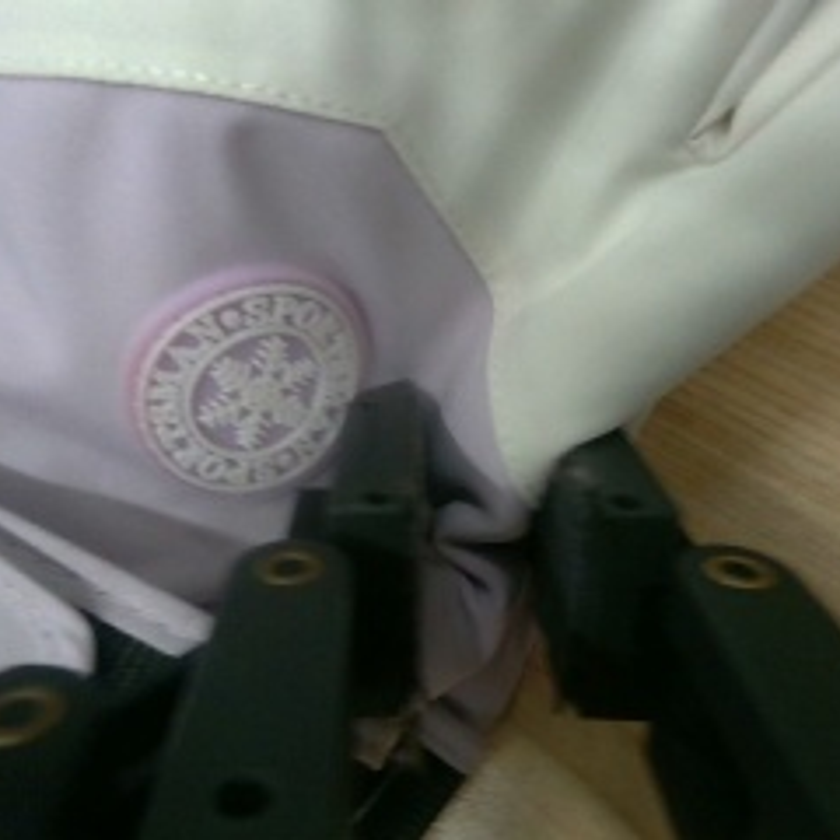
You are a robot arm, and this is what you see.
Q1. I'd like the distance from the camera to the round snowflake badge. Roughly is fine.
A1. It's 0.08 meters away.

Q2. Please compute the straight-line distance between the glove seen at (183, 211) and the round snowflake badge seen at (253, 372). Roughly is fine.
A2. ~0.02 meters

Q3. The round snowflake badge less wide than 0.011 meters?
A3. No

